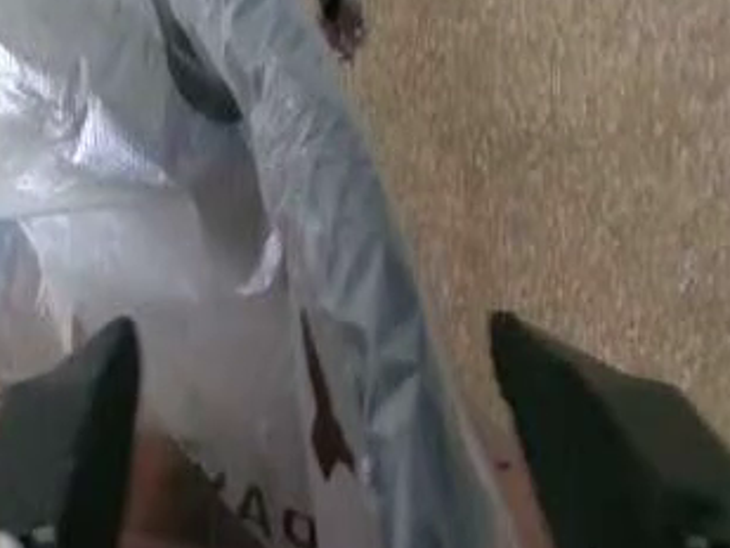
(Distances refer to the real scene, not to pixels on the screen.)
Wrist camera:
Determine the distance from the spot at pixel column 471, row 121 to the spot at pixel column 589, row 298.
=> ~80 mm
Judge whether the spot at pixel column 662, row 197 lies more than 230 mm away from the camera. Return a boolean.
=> true
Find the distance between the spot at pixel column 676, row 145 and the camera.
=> ~336 mm
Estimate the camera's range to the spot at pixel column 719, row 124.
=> ~332 mm
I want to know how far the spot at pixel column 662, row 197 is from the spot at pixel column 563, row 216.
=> ~37 mm
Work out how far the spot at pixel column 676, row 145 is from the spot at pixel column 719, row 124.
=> ~16 mm
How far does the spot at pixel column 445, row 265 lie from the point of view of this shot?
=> ~354 mm
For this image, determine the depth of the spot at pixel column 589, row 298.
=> ~333 mm
